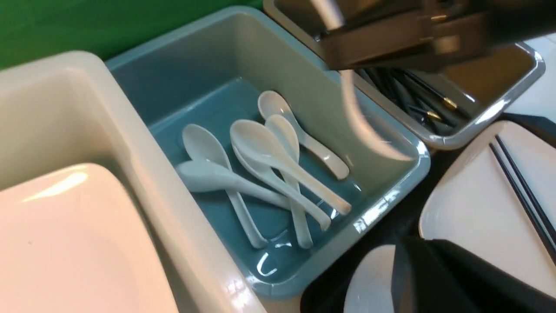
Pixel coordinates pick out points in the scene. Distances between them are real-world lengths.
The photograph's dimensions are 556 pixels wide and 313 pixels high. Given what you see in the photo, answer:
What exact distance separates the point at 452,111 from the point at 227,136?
0.990 feet

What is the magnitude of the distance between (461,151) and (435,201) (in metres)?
0.088

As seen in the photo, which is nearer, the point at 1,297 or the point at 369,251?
the point at 1,297

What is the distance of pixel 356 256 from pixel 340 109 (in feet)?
0.527

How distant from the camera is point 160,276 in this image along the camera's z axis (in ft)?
1.057

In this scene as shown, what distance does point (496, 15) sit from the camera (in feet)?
0.656

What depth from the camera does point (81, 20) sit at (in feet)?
1.210

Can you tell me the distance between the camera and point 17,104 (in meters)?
0.325

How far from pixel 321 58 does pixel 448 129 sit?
7.65 inches

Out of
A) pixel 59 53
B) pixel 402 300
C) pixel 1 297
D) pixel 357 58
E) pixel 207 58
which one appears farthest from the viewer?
pixel 207 58

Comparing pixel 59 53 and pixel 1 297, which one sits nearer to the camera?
pixel 1 297

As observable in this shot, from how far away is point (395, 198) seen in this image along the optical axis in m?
0.355

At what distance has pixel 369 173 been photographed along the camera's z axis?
0.447m

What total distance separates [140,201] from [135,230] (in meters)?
0.025

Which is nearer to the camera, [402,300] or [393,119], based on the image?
[402,300]

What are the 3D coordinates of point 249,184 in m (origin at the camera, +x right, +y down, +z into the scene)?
(-0.032, 0.025, 0.421)

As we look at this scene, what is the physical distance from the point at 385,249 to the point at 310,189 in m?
0.101

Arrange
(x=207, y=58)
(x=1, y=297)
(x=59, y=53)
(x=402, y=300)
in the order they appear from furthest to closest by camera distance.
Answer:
(x=207, y=58)
(x=59, y=53)
(x=1, y=297)
(x=402, y=300)

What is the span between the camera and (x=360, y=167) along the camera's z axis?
0.455 meters

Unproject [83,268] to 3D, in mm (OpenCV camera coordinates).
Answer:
(-163, 89, 328)

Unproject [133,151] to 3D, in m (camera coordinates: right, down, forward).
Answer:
(-0.110, -0.007, 0.297)

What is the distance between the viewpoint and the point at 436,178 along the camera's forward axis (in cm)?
46.4

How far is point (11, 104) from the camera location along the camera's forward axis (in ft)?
1.055
